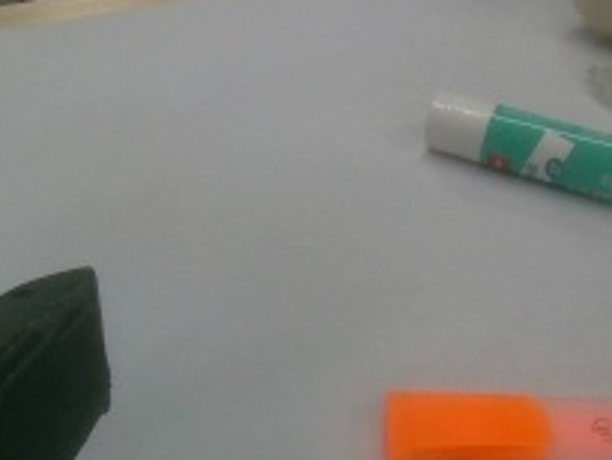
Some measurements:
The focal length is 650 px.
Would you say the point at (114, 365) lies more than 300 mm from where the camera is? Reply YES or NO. NO
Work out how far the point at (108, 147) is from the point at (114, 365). Best guess: 124 mm.
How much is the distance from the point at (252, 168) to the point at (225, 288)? Straight line: 71 mm.
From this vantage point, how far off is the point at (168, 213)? 253 mm, roughly.
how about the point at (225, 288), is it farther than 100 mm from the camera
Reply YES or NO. YES
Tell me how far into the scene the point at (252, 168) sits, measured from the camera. Its depth is about 278 mm.
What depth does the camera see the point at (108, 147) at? Around 289 mm.
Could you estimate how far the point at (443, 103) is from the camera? About 279 mm from the camera.
